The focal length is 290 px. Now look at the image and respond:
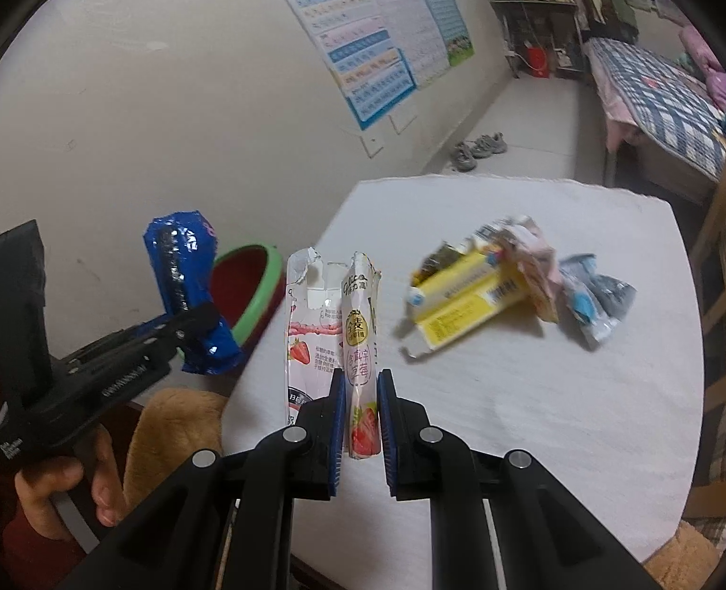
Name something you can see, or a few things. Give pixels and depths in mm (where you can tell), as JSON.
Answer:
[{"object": "pink strawberry wrapper", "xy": [359, 320], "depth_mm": 119}, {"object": "table", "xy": [549, 415], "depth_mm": 195}, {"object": "bin", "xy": [255, 291]}, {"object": "tan cushion", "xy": [179, 429], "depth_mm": 265}, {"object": "yellow box", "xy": [464, 296], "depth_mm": 264}, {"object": "blue wrapper", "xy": [183, 281], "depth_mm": 169}]

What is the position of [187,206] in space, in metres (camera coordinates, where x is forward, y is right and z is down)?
(0.528, -0.378, -0.196)

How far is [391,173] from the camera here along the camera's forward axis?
3.230 feet

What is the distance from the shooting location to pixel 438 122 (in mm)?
1108

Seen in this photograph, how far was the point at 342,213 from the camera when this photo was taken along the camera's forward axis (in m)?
0.47

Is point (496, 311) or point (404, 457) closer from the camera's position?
point (404, 457)

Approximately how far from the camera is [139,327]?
0.525 ft

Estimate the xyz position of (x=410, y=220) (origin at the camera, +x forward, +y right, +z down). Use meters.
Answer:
(0.396, 0.066, -0.104)

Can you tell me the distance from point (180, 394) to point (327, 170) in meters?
0.69

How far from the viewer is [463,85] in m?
1.18

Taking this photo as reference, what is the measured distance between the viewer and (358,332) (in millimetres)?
117

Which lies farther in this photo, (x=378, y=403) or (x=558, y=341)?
(x=558, y=341)

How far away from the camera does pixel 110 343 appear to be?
0.14 metres

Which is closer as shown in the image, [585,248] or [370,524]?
[370,524]

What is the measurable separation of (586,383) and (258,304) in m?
0.39

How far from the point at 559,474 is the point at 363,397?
19.9 cm

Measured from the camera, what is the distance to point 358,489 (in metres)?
0.22

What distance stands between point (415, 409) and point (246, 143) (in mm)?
693
